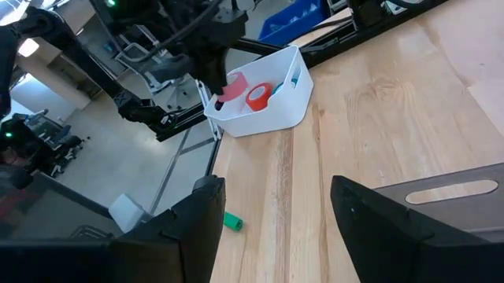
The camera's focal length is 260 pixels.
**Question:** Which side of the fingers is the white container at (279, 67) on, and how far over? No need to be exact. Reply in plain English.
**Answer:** From here, 4 centimeters right.

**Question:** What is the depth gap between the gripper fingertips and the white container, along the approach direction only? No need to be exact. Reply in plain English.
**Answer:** Still 43 centimeters.

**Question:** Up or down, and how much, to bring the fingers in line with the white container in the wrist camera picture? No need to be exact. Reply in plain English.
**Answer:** Looks like 2 centimeters up.

